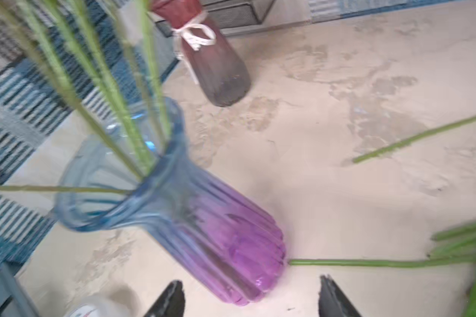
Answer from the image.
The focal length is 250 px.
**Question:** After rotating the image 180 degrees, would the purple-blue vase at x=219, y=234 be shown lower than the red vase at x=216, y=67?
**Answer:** no

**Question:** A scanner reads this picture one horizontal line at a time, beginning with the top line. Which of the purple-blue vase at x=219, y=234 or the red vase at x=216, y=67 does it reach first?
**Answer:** the red vase

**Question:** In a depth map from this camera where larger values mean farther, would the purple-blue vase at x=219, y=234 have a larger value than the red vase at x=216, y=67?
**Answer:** no

